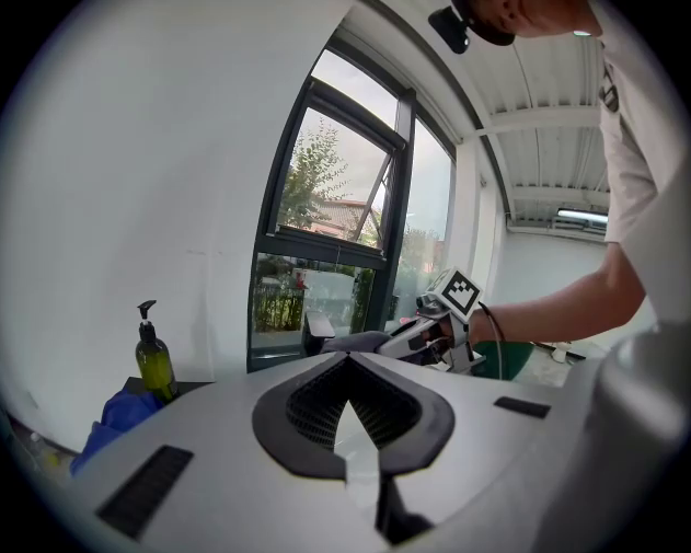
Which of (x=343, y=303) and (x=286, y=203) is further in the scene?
(x=343, y=303)

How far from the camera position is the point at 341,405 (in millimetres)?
97

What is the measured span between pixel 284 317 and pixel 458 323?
33.08 inches

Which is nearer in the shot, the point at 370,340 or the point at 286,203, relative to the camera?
the point at 370,340

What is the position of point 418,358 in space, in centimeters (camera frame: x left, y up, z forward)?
(-11.9, -13.4, 24.0)

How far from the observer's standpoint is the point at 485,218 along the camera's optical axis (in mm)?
1869

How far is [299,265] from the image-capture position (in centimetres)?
83.3

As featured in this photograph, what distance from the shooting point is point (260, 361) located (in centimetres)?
73.2

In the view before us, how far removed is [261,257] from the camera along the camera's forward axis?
726mm

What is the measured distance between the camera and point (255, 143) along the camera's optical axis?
30.8 cm

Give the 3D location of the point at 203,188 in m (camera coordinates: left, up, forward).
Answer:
(0.314, 0.192, 0.271)

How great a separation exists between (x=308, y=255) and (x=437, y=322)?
2.005 feet

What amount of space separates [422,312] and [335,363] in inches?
9.06

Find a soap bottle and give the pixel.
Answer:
[157,358]

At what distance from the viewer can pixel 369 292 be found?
44.39 inches

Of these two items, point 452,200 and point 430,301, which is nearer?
point 430,301

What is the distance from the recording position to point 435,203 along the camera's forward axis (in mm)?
1470

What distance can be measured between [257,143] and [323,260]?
535mm
